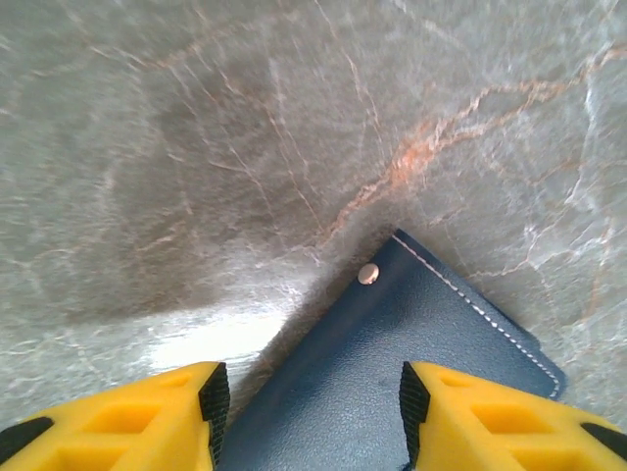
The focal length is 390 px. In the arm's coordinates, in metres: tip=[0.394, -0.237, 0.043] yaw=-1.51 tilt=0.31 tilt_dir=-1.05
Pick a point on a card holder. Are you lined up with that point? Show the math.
Card holder: pixel (327, 412)
Where the gripper would land: (289, 323)
Gap right in the image ~ 0.007 m
Gap up in the image ~ -0.023 m
Image right, in the arm's axes = (cos(yaw), sin(yaw)) = (cos(-1.51), sin(-1.51)) = (0.061, -0.998)
Image up, in the arm's axes = (-sin(yaw), cos(yaw)) = (0.998, 0.061)
Move = gap right * image right + gap up * image up = 0.007 * (0.061, -0.998) + (-0.023) * (0.998, 0.061) = (-0.023, -0.008) m
New position = tip + move = (0.394, -0.237) + (-0.023, -0.008) = (0.371, -0.245) m
Distance to move = sqrt((-0.023)**2 + (-0.008)**2) = 0.024 m
Lined up (within 0.02 m)? 0.024 >= 0.02, so no
